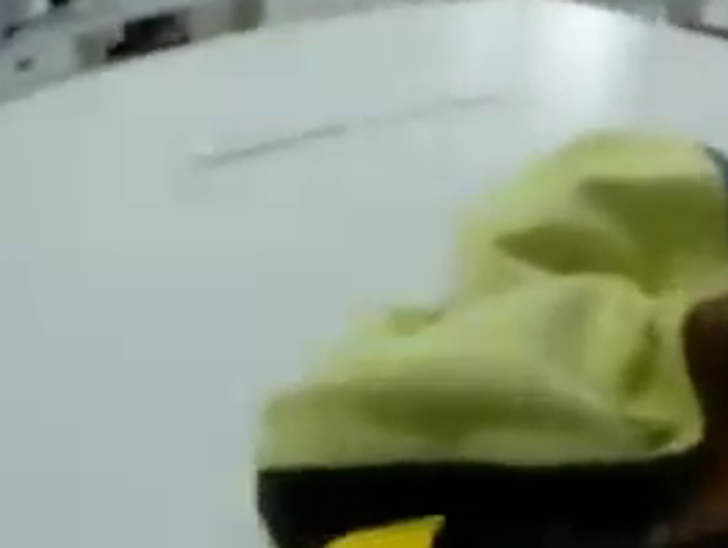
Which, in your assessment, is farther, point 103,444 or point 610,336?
point 103,444

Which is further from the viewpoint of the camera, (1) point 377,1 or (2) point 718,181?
(1) point 377,1

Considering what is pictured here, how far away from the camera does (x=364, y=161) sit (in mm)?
373

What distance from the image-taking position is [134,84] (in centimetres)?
70.9

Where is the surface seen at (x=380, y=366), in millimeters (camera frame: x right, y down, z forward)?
(3, 20, 126)

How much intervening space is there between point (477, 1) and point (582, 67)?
0.545 meters

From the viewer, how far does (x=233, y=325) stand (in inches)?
9.57

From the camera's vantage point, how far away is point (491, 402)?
0.395 ft

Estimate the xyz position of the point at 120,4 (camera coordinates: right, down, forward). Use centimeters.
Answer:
(-101.0, -95.6, 192.6)

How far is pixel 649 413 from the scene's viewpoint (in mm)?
129

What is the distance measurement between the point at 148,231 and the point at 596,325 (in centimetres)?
26.8

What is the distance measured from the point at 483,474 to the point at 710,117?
412 millimetres

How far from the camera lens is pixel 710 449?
12.5 cm

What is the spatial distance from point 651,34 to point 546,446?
0.808 m

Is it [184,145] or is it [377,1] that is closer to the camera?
[184,145]

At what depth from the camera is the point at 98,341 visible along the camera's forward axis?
247 mm

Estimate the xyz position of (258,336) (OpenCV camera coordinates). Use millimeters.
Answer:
(-43, 24, 234)

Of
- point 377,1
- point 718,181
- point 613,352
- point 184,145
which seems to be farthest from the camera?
point 377,1

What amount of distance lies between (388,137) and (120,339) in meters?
0.240

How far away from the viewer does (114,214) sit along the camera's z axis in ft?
1.182

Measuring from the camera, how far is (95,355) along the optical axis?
0.239 meters

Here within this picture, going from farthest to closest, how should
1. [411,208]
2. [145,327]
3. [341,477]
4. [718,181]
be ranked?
[411,208]
[145,327]
[718,181]
[341,477]

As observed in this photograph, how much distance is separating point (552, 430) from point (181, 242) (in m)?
0.246
